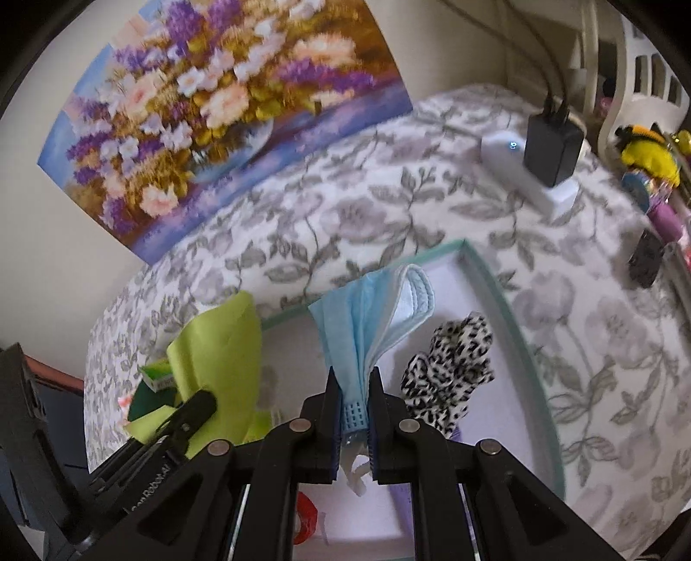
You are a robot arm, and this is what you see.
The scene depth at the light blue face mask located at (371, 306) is 123 mm.
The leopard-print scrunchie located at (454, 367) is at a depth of 163 mm.
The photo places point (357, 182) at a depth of 294 mm.
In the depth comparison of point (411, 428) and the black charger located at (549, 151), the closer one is point (411, 428).
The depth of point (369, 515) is 164 mm.
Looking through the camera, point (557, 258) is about 183 mm away.
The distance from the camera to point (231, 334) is 186 mm.
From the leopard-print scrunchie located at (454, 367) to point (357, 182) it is 237 mm.
